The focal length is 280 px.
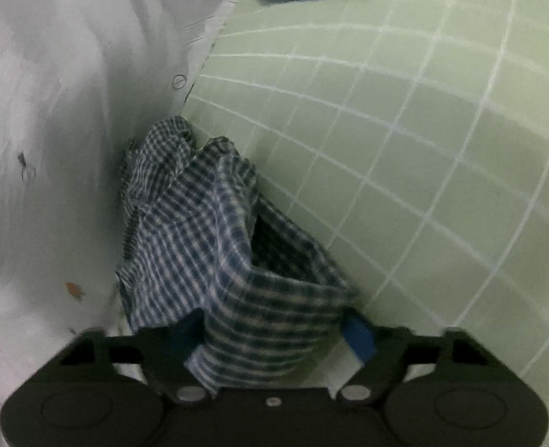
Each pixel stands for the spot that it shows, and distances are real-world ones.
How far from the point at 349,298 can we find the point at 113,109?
1.388ft

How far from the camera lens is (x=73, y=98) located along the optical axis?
306 millimetres

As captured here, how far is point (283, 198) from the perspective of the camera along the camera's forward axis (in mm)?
215

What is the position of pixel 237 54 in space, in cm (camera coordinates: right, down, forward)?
(-4.7, -22.1, 31.8)

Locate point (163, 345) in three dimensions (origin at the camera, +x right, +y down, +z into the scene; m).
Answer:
(-0.035, 0.037, 0.077)

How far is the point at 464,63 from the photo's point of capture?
11.8 centimetres

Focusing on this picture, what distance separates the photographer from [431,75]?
0.443 feet

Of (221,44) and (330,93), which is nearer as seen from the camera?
(330,93)

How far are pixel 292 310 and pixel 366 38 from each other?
19.7cm

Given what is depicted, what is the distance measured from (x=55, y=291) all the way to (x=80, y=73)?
0.398 m

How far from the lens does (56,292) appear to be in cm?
41.9

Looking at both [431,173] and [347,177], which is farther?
[347,177]

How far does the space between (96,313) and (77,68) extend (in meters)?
0.488

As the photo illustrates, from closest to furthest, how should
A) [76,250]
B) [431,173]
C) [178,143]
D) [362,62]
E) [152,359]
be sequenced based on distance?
[152,359] < [431,173] < [362,62] < [178,143] < [76,250]

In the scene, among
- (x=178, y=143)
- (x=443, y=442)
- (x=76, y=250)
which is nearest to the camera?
(x=443, y=442)

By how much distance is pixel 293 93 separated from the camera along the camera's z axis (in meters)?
0.225

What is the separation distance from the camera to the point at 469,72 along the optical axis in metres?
0.116

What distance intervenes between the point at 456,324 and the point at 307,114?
17.8 cm

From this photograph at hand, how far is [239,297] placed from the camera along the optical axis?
115 millimetres

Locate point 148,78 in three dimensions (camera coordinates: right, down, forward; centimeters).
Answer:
(-19.7, -23.2, 37.3)

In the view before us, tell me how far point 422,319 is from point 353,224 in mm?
70

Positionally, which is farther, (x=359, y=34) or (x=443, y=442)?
(x=359, y=34)

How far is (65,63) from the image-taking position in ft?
0.887
